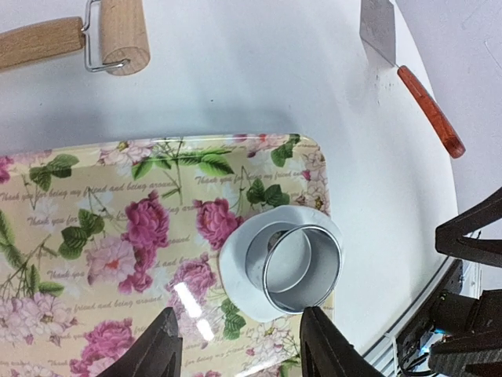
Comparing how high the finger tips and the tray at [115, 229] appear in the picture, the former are lower.
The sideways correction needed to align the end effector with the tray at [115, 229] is 3.2 inches to the left.
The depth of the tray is 6.1 inches.
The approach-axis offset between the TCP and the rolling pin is 3.0 inches.
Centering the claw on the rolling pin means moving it 5.1 inches to the left and 4.6 inches up.
